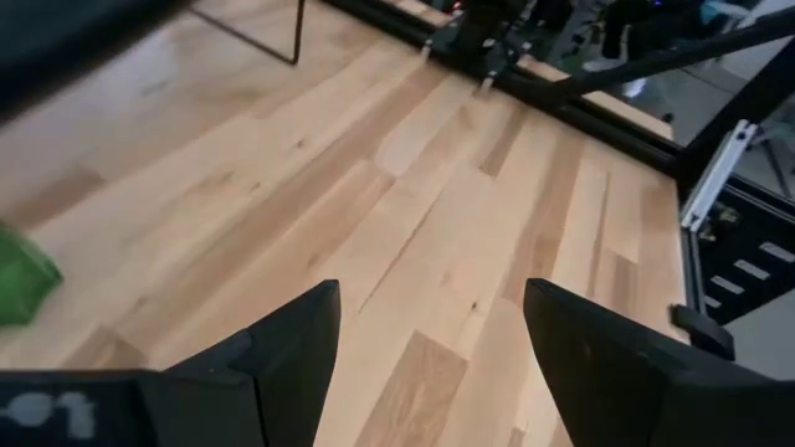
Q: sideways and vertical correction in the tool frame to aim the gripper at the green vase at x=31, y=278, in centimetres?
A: left 23.2 centimetres, then down 5.5 centimetres
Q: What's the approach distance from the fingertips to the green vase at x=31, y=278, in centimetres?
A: 11.7 centimetres
